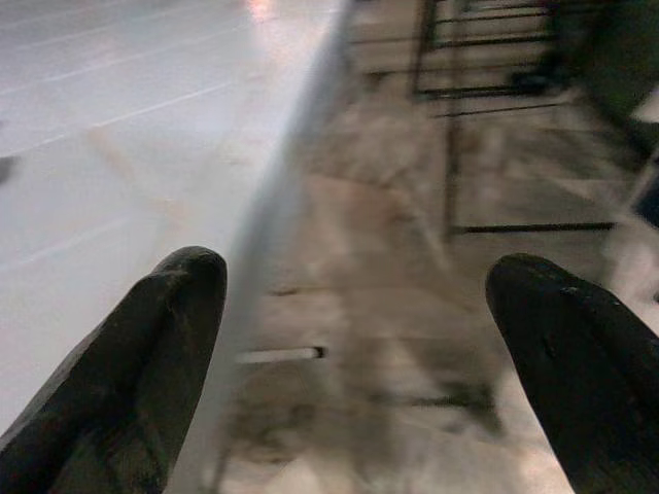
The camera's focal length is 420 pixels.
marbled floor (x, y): [412, 310]
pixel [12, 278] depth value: 7.1 in
